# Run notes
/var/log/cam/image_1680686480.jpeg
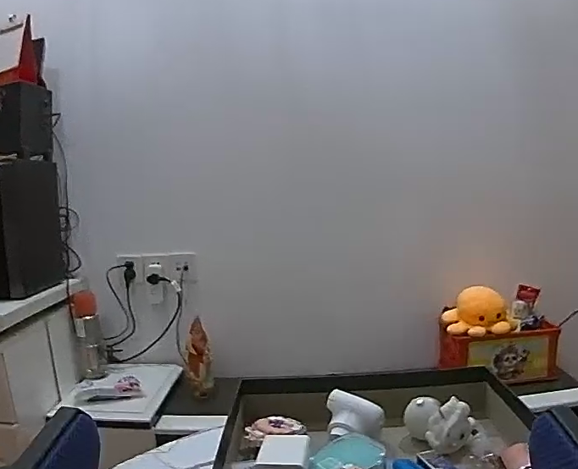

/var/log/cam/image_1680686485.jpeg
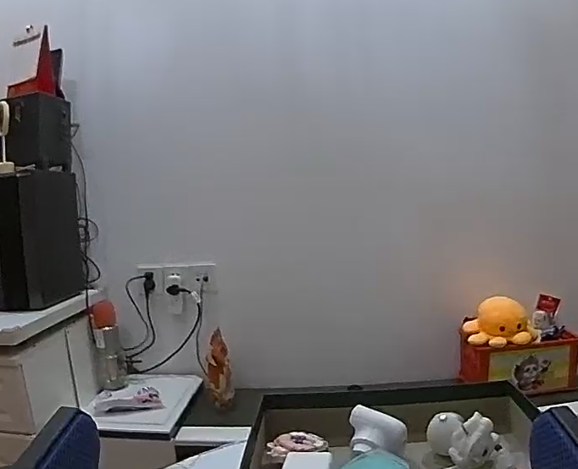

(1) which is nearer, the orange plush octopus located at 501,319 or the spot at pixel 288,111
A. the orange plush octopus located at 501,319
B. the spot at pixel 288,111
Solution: A
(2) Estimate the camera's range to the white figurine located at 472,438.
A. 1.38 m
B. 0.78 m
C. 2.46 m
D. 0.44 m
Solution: D
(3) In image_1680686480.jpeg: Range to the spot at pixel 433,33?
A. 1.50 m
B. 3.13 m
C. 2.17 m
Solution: A
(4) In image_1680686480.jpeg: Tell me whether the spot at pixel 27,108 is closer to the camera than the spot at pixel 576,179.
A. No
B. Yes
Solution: B
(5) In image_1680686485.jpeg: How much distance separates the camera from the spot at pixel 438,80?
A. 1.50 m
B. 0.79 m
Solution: A
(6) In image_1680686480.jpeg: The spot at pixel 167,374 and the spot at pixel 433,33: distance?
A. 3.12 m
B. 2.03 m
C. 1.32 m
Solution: C
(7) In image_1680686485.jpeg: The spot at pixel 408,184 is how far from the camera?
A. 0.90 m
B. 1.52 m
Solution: B
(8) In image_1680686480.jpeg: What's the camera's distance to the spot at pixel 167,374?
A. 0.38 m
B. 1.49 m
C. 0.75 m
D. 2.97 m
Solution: B
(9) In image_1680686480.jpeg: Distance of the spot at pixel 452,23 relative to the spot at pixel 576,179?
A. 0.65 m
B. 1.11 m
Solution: A
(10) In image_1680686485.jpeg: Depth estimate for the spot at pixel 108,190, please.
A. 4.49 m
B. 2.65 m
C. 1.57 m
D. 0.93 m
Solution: C
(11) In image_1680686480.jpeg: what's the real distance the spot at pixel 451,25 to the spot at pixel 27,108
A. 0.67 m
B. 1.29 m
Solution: B
